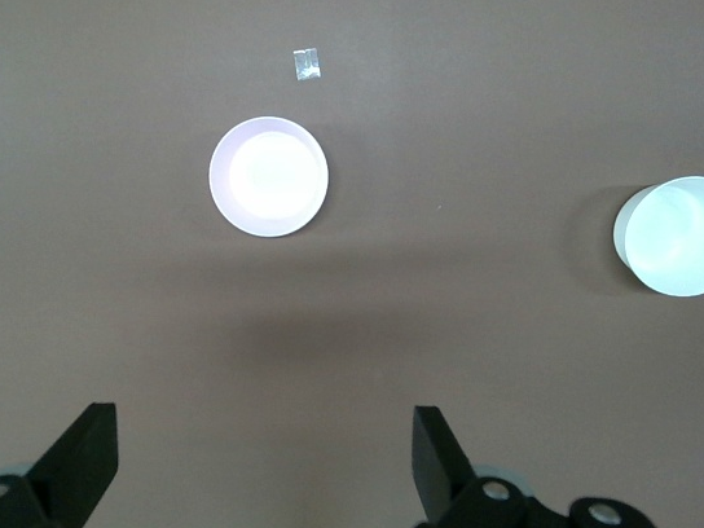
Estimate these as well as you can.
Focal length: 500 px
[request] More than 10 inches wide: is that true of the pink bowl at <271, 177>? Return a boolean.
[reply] False
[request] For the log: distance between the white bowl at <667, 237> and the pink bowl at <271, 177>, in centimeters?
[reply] Approx. 42.4 centimeters.
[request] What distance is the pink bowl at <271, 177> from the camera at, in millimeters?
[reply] Approx. 539 millimeters.
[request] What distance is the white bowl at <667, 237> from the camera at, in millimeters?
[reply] Approx. 526 millimeters.
